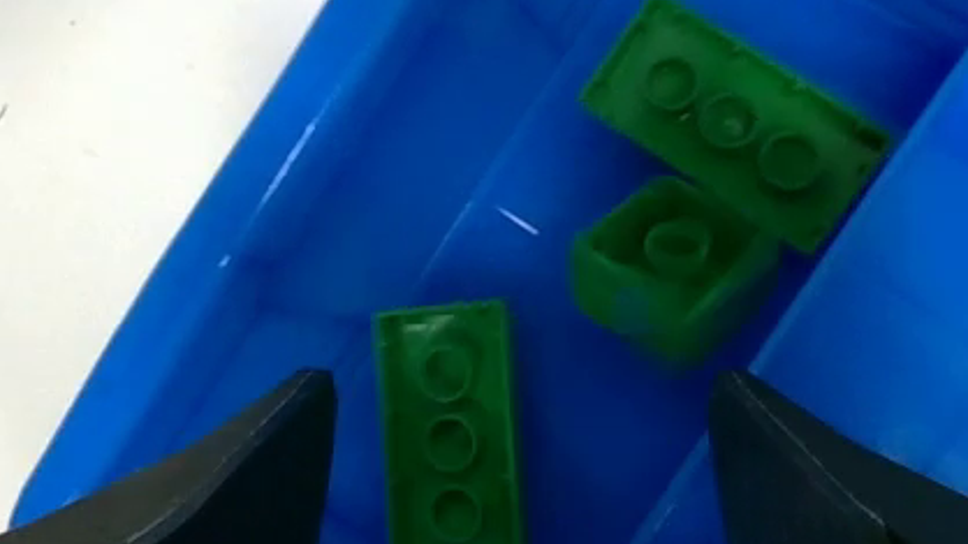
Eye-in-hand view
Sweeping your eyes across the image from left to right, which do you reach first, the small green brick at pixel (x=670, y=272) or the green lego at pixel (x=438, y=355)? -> the green lego
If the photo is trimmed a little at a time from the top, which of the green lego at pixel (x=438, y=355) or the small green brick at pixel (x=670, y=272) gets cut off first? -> the small green brick
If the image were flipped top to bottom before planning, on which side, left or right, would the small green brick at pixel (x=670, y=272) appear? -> right
